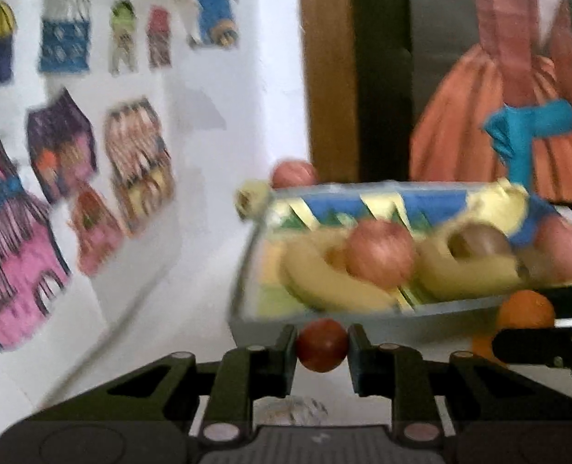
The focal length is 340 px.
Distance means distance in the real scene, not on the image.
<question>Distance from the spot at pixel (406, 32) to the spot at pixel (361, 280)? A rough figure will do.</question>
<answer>~23 in.</answer>
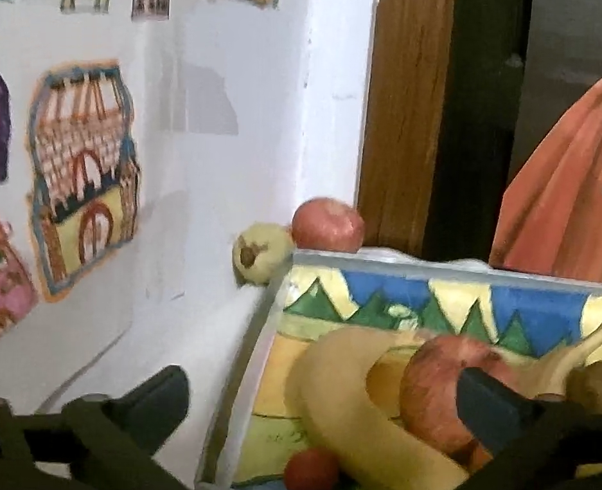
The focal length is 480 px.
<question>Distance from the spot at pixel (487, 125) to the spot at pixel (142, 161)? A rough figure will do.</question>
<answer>~21 in.</answer>
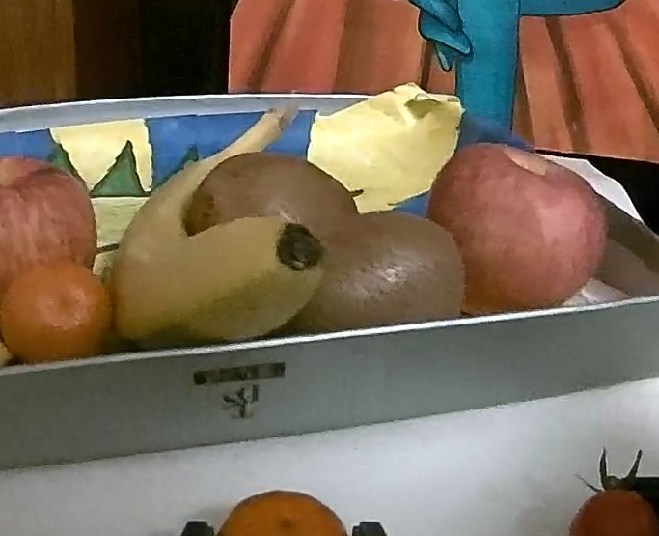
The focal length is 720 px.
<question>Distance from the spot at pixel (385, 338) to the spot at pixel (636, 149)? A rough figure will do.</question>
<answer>~28 in.</answer>
